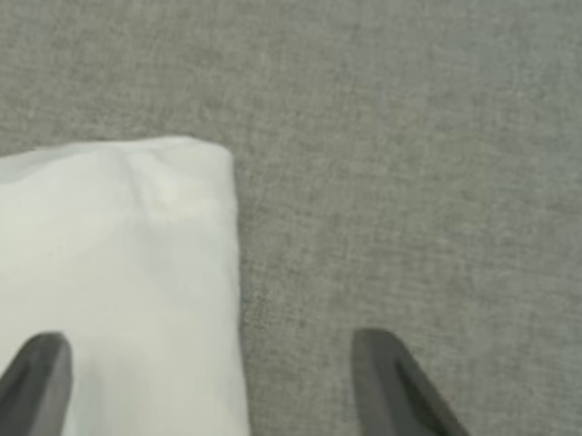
How far are the surface at 26,77 and the surface at 571,80 from each other? In mm, please.
137 mm
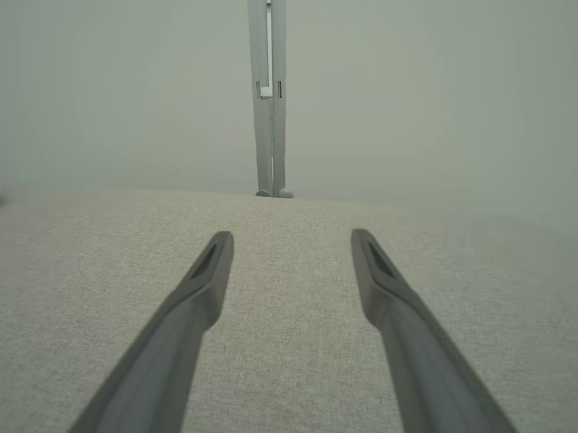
How far are the surface at 174,82 and the surface at 275,204 from each other? In mm, please.
347 mm
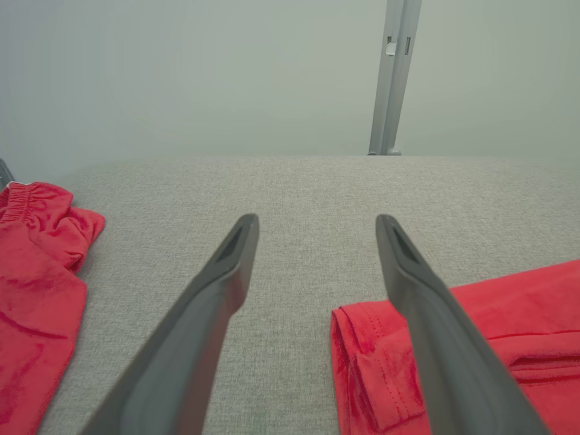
How far are the surface at 182,265 and the surface at 49,34 from each other? In mm, please.
569 mm
